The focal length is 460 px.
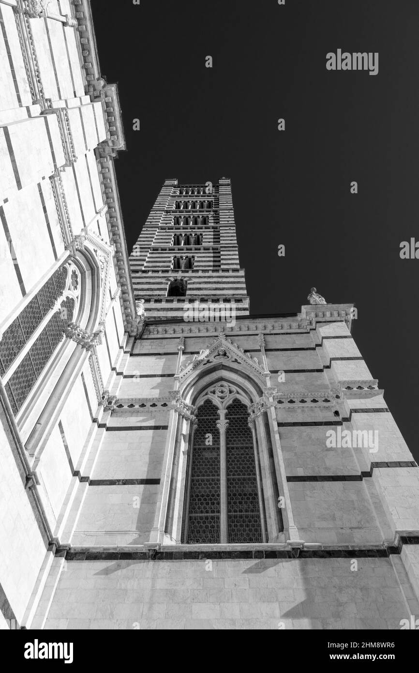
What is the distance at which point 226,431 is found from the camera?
12.8m

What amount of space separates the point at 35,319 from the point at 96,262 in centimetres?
395

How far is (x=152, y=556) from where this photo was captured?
9062 millimetres

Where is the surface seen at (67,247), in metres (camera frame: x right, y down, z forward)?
(-3.60, -2.26, 11.73)

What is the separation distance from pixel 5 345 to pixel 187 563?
18.2 feet

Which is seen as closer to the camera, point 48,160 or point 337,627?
point 337,627

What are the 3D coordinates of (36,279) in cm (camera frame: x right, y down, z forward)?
(-375, -123, 999)

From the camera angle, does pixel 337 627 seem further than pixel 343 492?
No

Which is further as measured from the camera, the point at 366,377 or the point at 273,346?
the point at 273,346

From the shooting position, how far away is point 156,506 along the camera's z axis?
10242 millimetres

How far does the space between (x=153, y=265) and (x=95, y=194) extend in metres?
15.3

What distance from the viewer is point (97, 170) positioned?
588 inches

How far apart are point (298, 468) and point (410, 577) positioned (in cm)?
335

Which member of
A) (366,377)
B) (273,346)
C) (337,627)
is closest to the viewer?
(337,627)

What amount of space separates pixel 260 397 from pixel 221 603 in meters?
5.89

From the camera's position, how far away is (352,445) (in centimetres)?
1145

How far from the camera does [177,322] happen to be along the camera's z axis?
57.2 feet

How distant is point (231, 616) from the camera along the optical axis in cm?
799

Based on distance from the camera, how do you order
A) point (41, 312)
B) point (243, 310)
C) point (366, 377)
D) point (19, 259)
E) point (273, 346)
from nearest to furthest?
point (19, 259) → point (41, 312) → point (366, 377) → point (273, 346) → point (243, 310)

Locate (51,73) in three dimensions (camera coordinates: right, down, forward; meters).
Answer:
(-3.89, -6.46, 11.31)

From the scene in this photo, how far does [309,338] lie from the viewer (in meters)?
16.2

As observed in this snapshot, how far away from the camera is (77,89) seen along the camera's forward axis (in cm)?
1330

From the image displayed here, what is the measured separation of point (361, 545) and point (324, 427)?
3.59 m
